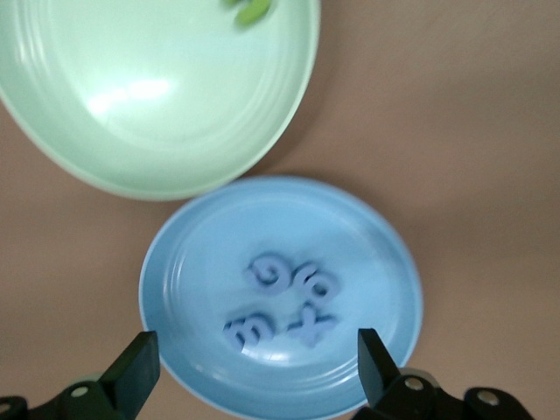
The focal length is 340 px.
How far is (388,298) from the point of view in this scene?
243mm

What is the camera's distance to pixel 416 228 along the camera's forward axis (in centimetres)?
24.1

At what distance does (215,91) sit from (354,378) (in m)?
0.235

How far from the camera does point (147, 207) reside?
0.252 meters

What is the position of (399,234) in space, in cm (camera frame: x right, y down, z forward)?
(8.4, 1.7, 24.3)

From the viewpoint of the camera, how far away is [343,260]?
0.243 metres

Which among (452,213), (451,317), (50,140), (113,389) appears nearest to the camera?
(113,389)

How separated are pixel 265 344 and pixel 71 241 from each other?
6.85 inches

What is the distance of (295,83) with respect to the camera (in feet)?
0.658

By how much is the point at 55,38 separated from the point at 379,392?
264 millimetres

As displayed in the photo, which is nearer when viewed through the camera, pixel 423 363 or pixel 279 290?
pixel 279 290

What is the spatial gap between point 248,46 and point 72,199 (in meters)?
0.173

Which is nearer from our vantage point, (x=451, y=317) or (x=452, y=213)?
(x=452, y=213)

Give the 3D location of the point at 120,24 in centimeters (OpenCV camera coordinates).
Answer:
(-10.2, -11.8, 21.1)

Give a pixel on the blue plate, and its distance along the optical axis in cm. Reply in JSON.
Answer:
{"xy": [175, 262], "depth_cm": 24.9}

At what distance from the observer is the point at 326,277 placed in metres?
0.243

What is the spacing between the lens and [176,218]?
0.718 ft

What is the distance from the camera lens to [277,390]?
279mm
